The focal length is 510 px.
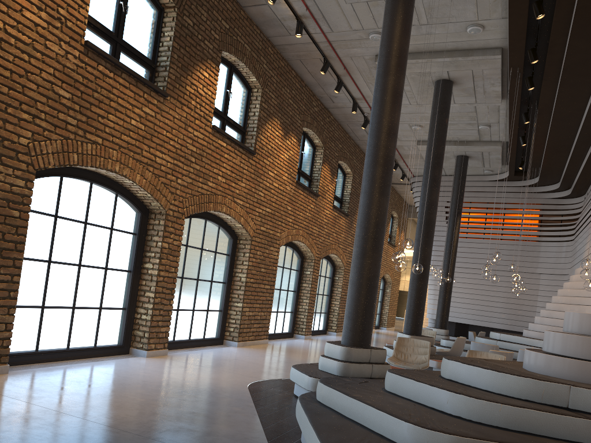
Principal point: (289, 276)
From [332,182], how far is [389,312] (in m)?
10.8

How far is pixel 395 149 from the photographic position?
6.42 metres

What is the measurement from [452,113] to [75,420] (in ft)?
37.6

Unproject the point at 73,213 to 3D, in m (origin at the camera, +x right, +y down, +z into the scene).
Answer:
(-2.79, -0.82, 6.56)

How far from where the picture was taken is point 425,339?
33.7ft

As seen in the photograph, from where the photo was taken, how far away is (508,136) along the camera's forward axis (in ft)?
45.0

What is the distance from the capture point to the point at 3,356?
215 inches

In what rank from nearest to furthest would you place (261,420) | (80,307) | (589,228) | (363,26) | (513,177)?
(261,420) < (80,307) < (363,26) < (589,228) < (513,177)

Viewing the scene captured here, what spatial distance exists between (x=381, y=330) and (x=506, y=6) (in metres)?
16.3

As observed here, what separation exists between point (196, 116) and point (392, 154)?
135 inches

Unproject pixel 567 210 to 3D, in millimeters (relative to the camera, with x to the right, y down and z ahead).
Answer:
(8919, -2113, 16357)

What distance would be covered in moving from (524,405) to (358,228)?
11.0ft

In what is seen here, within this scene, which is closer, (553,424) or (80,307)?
(553,424)

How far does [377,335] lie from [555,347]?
15.0 meters

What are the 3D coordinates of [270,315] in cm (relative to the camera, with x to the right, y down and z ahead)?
(-44, 88, 1158)

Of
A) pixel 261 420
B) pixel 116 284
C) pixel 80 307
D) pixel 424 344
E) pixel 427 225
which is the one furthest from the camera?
pixel 427 225

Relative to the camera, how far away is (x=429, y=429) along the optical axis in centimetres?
326

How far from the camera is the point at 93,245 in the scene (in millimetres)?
6945

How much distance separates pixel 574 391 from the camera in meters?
3.54

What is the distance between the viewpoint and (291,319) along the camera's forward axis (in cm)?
1376

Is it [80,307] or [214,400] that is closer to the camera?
[214,400]

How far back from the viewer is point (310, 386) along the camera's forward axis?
5825 millimetres

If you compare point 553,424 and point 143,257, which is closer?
point 553,424
